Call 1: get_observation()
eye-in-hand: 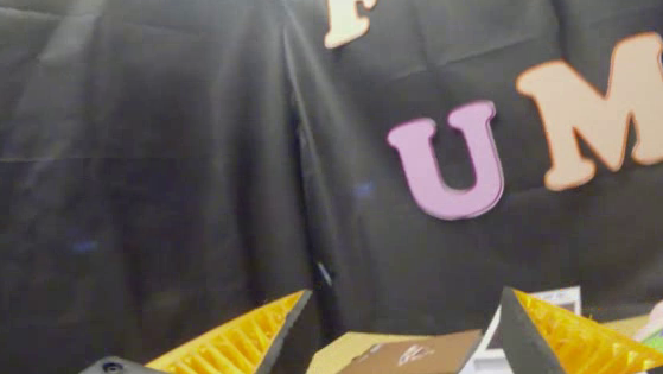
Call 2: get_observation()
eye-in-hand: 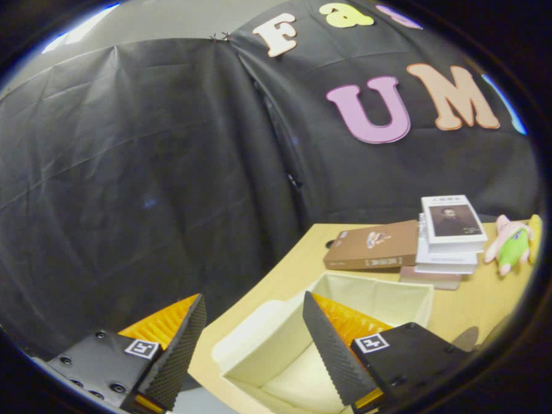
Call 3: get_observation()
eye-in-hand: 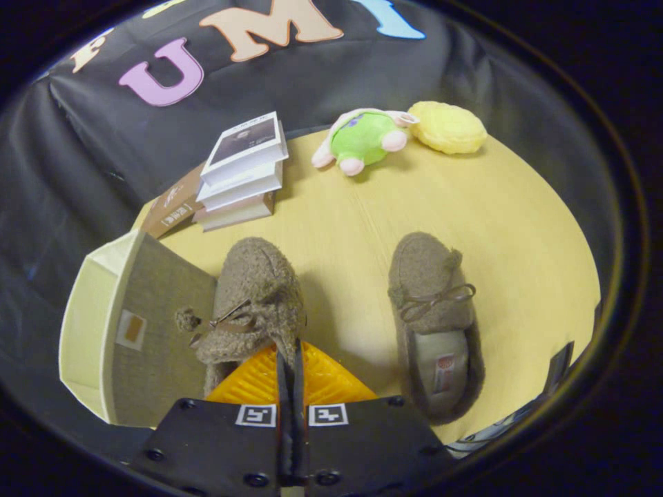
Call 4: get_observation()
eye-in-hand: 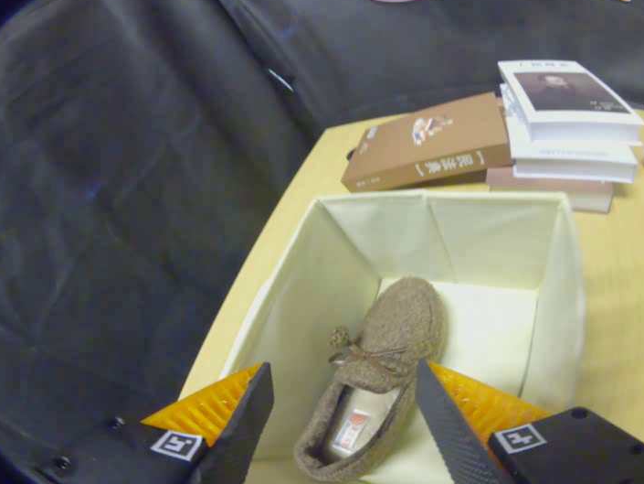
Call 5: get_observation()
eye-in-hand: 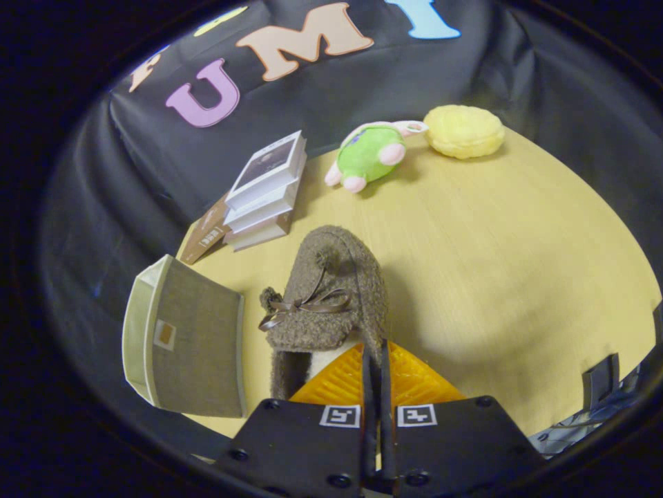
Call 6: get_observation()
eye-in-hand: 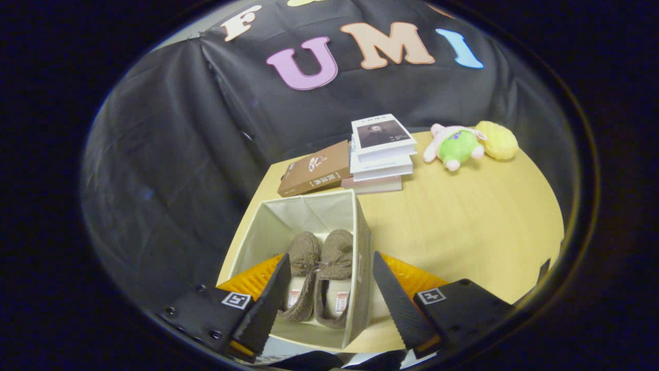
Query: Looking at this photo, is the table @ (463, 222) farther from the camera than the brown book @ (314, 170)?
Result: Nope.
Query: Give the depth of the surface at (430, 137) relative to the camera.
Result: 554 millimeters.
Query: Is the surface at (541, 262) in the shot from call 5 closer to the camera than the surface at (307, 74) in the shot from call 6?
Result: Yep.
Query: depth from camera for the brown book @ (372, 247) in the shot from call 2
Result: 487 millimeters.
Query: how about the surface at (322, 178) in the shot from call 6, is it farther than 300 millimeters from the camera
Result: Yep.
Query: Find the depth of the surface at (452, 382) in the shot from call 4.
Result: 108 millimeters.
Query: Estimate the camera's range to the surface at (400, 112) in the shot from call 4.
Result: 750 millimeters.
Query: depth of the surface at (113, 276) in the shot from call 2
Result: 412 millimeters.
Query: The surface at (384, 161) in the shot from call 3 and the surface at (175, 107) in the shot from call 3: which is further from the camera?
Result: The surface at (175, 107) in the shot from call 3.
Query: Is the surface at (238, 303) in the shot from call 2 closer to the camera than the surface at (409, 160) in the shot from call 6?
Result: Nope.
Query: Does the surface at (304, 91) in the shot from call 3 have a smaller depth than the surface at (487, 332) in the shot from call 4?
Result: Nope.
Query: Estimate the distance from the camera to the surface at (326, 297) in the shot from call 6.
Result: 253 millimeters.
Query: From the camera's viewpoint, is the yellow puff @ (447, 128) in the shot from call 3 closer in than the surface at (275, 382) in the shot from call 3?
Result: Nope.
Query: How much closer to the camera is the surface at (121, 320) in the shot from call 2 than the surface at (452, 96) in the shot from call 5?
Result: 72 millimeters.
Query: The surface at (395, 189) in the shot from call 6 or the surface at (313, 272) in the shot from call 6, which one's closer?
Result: The surface at (313, 272) in the shot from call 6.
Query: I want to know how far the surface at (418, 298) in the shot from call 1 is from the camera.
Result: 1072 millimeters.
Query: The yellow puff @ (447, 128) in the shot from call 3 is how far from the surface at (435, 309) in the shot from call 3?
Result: 383 millimeters.
